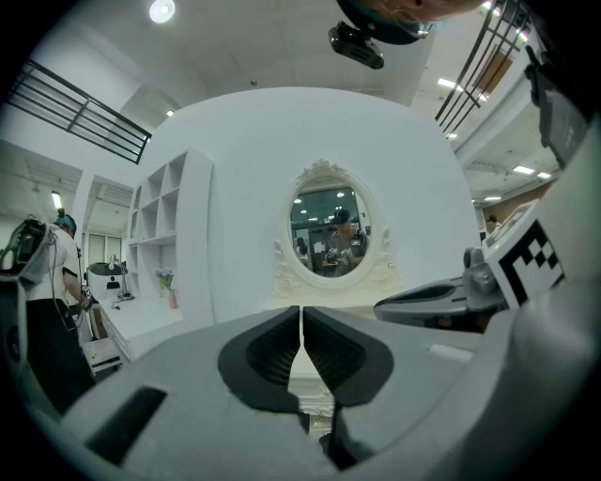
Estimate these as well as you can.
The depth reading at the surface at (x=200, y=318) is 28.1 in.
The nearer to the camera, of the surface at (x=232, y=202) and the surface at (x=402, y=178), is the surface at (x=402, y=178).
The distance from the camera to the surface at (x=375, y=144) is 28.6 in.
